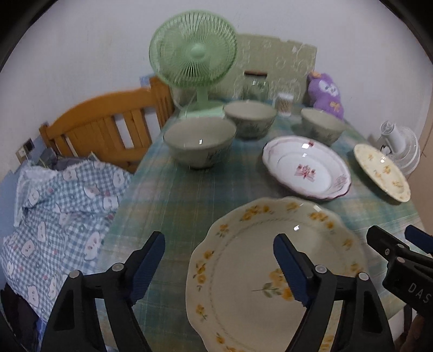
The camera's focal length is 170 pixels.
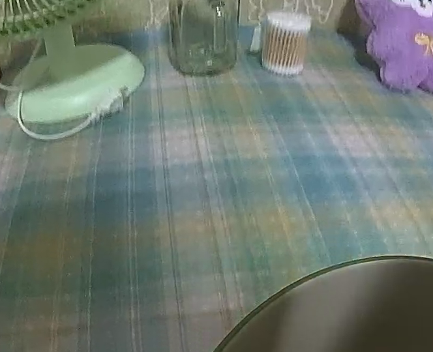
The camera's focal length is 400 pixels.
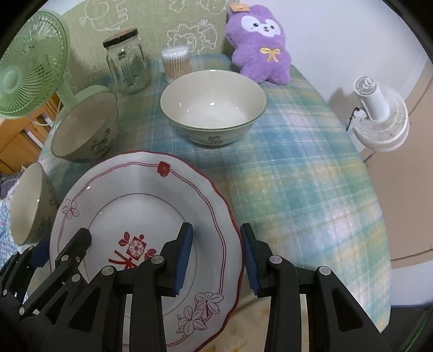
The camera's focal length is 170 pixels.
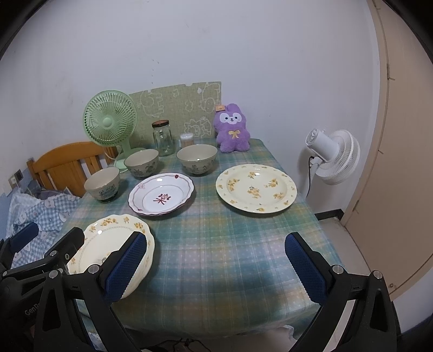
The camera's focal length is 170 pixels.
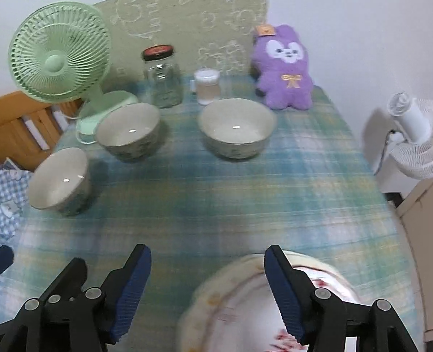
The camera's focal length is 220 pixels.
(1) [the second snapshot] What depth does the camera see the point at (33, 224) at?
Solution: 0.308m
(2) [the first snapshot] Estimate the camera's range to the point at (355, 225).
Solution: 0.203m
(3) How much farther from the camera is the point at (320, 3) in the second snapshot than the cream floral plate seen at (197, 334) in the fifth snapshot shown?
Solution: 0.389m
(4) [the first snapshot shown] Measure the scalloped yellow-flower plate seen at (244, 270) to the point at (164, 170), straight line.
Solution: 0.236m
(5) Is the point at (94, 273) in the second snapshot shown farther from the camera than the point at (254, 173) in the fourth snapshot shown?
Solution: no
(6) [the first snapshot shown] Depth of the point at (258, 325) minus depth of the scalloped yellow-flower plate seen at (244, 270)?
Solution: -0.045m
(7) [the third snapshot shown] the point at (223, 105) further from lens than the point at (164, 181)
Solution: yes
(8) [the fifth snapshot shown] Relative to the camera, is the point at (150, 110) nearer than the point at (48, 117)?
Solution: yes
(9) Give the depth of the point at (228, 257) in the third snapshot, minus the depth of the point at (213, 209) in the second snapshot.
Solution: -0.222m
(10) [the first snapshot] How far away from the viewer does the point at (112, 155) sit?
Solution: 0.741m
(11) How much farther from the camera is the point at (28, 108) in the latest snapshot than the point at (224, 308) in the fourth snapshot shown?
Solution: 0.333m
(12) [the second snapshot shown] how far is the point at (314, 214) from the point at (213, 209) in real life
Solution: 0.083m
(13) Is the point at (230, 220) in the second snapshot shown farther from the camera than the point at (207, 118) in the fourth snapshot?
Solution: no
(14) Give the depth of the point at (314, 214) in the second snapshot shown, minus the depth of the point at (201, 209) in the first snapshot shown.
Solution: 0.075m
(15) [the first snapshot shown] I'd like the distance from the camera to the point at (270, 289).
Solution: 0.157m
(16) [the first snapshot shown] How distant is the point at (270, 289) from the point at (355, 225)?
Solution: 0.185m
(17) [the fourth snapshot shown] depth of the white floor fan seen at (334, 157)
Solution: 0.617m
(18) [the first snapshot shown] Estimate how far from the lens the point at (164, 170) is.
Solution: 0.314m
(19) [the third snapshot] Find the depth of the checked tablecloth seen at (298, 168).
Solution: 0.214m
